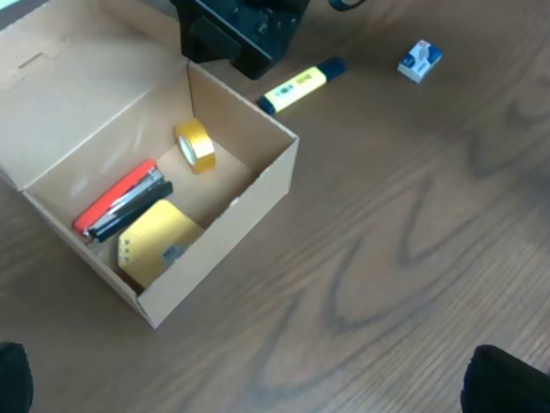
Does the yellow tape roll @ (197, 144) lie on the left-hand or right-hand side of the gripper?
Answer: Relative to the gripper, the yellow tape roll @ (197, 144) is on the left.
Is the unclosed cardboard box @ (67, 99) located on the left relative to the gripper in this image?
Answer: yes
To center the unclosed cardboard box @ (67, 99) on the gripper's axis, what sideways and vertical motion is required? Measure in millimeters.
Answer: In the end effector's frame, pointing the fingers straight at the unclosed cardboard box @ (67, 99) calls for a shift of 162 millimeters to the left and 33 millimeters down.
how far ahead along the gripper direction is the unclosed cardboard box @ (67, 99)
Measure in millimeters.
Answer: The approach-axis offset between the TCP and the unclosed cardboard box @ (67, 99) is 359 millimeters.
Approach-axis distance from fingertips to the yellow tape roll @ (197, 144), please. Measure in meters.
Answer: Moving straight along its axis, the tool tip reaches the level of the yellow tape roll @ (197, 144) after 0.375 meters.
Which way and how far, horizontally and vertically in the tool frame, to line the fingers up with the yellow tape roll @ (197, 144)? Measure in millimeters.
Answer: The sideways and vertical offset from the gripper's axis to the yellow tape roll @ (197, 144) is 46 millimeters to the left and 82 millimeters down.
